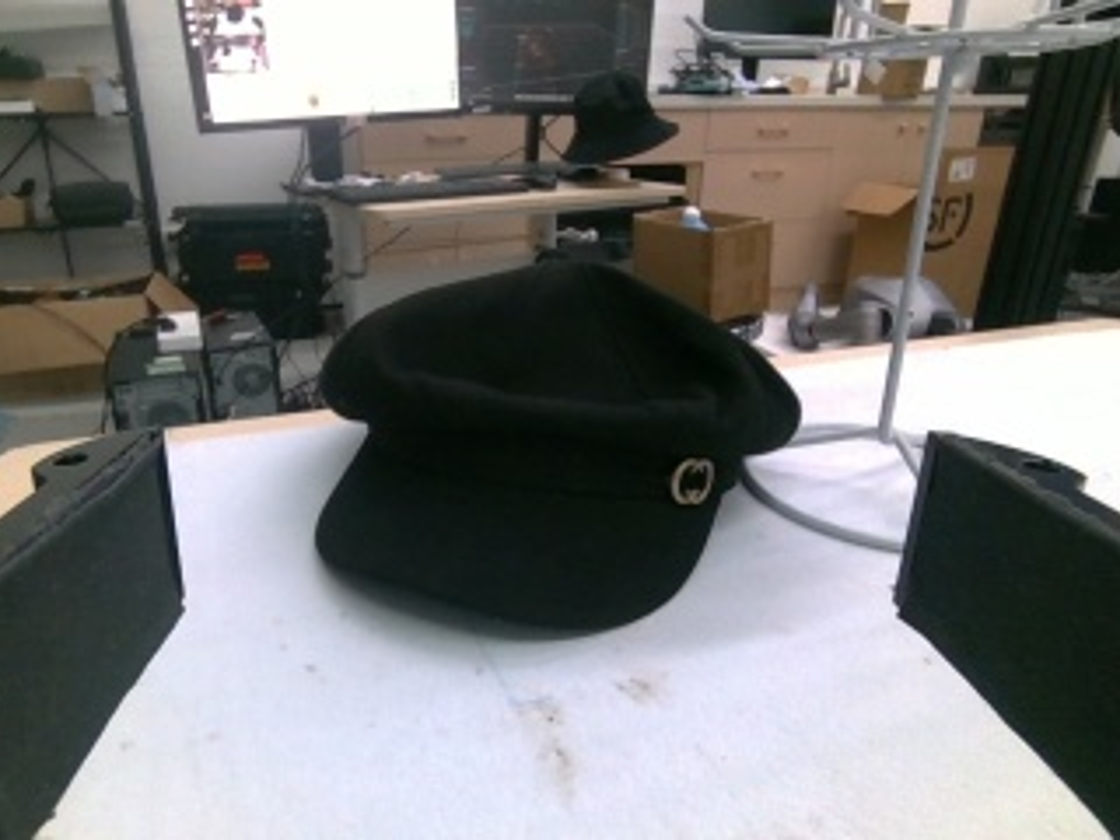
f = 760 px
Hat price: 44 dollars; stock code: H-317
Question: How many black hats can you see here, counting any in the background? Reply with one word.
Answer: Two

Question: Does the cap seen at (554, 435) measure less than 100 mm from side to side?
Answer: no

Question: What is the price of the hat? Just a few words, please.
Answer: 44 dollars

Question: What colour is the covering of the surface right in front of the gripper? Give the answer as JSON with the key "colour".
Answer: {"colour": "white"}

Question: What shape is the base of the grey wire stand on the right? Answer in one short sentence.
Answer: The base of the stand is a round ring.

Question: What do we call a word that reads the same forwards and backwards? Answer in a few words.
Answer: A palindrome

